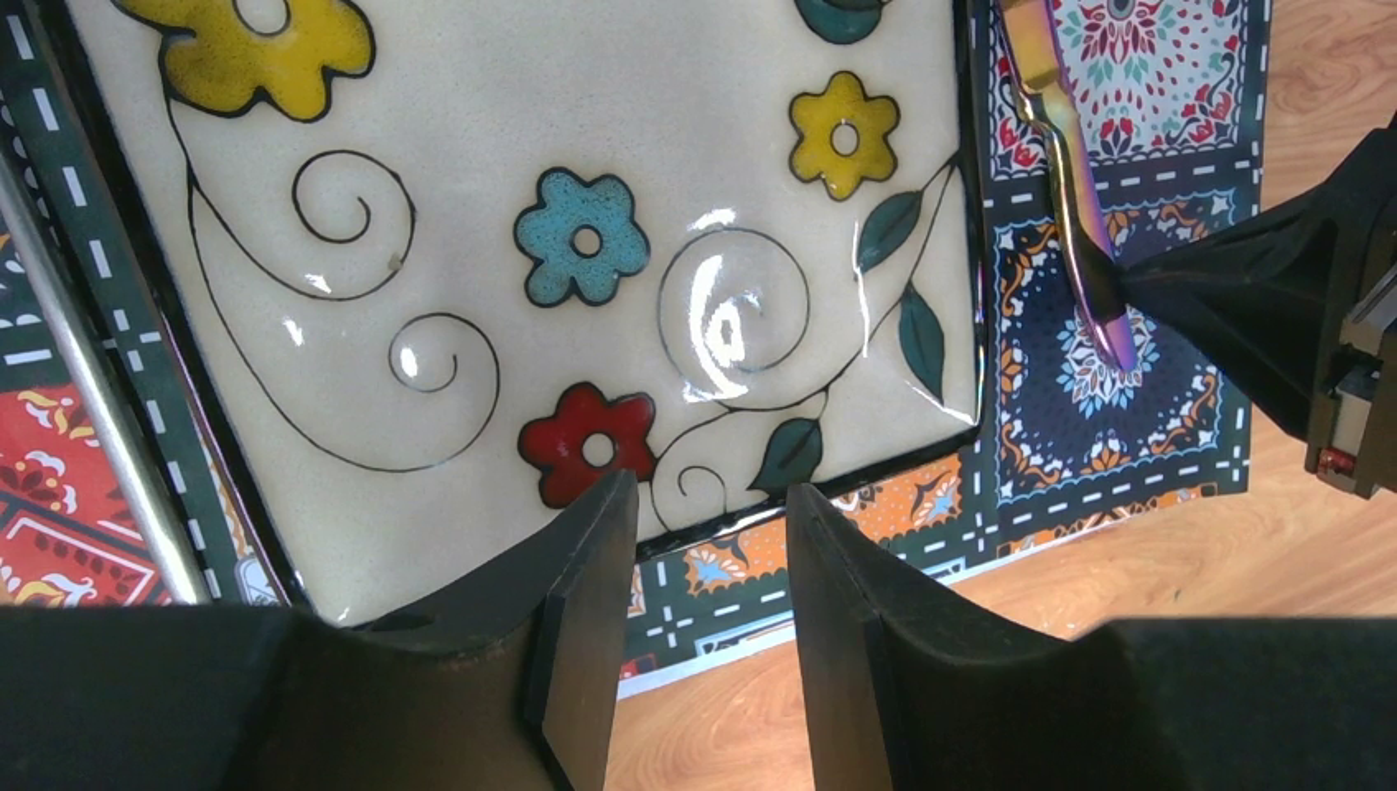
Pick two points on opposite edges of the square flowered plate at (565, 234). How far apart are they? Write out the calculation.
Actual size ≈ 21.2 cm
Edges: (180, 312), (977, 312)
Size in the image = 977 - 180 = 797 px
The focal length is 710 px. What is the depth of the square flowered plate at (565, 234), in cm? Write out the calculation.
Depth = focal length * actual size / size in the image = 710 * 21.2 / 797 = 18.9 cm
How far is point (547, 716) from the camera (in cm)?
7.3
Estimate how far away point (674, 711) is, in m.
0.24
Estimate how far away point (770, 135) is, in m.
0.20
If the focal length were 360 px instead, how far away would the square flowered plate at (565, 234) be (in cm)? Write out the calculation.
Depth = focal length * actual size / size in the image = 360 * 21.2 / 797 = 9.6 cm
